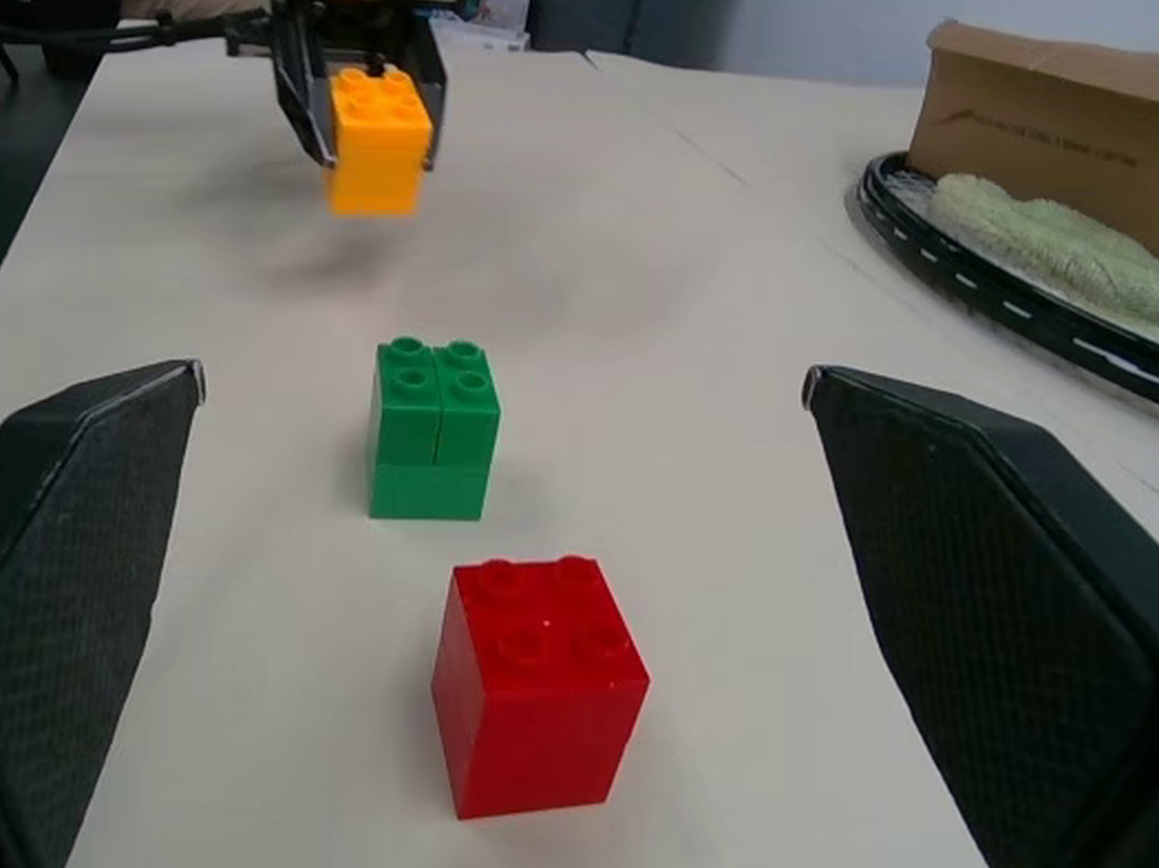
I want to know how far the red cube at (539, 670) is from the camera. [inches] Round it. Looks like 6 in.
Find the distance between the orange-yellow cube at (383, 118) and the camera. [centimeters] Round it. 30 cm from the camera.
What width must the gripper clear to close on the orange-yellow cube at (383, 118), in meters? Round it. About 0.03 m.
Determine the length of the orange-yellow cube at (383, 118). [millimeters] 50 mm.
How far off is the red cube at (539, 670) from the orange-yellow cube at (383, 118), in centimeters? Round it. They're about 21 cm apart.
